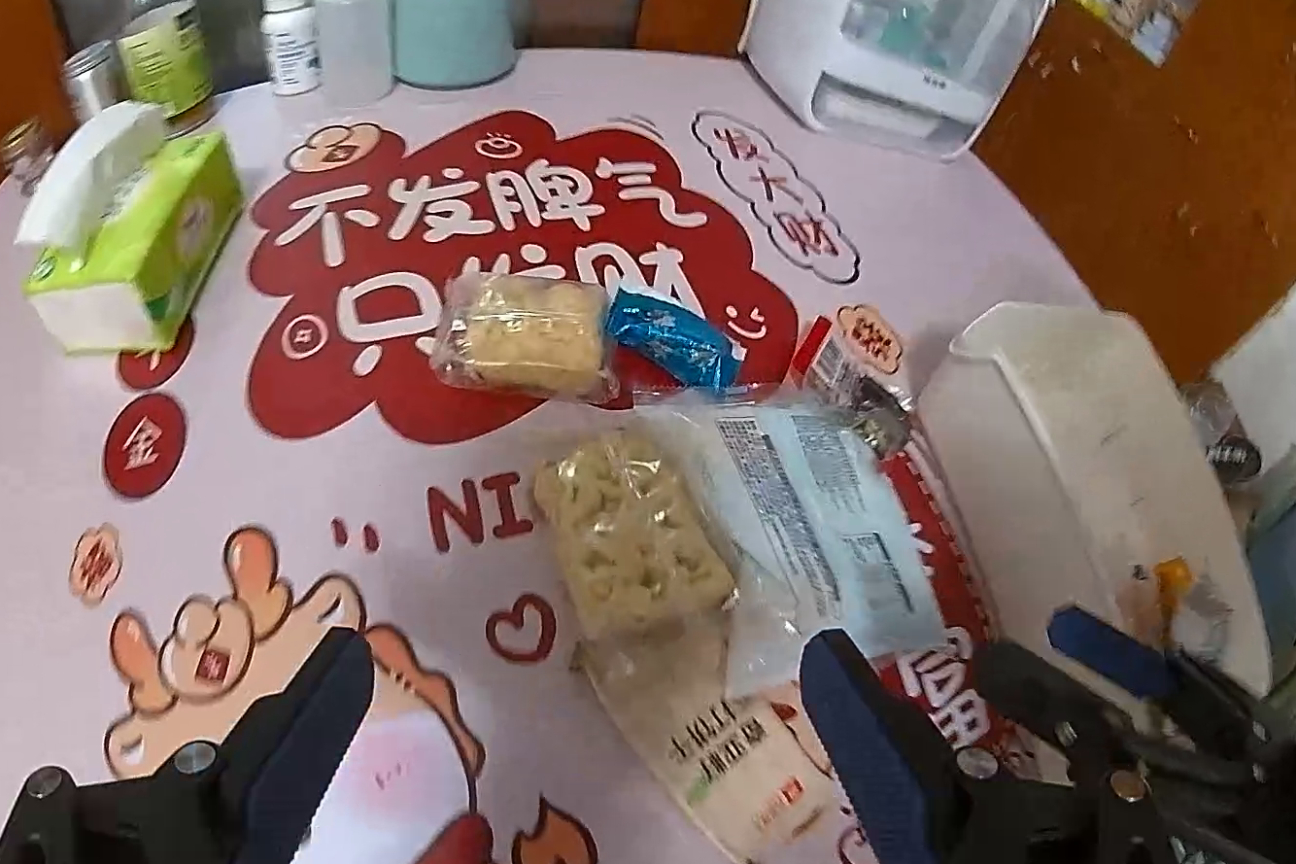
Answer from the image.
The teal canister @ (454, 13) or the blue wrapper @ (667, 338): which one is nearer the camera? The blue wrapper.
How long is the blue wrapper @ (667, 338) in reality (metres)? 0.076 metres.
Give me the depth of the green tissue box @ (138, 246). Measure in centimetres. 22.9 centimetres.
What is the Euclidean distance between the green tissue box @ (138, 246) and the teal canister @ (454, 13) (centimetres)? 30.8 centimetres.
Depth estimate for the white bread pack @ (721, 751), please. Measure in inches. 8.4 inches.
